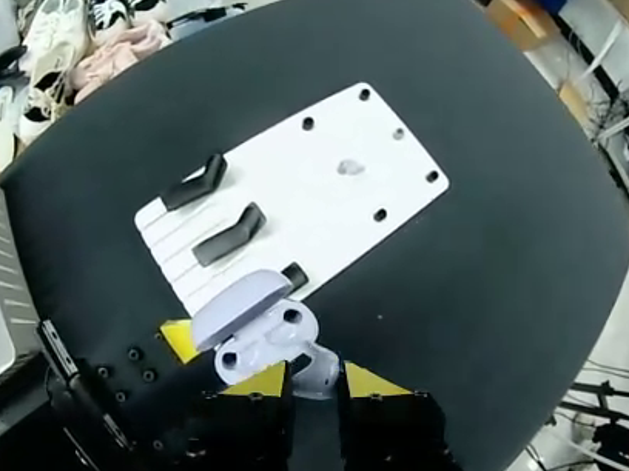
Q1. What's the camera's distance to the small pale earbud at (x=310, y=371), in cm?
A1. 11.1 centimetres

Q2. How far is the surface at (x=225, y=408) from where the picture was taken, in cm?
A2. 8.1 centimetres

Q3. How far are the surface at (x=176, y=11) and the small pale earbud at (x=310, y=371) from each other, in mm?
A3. 1723 millimetres

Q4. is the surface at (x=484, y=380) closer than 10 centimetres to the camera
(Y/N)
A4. N

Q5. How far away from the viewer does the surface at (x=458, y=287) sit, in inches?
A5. 12.8 inches

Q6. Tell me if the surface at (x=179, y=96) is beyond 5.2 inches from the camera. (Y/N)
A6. Y

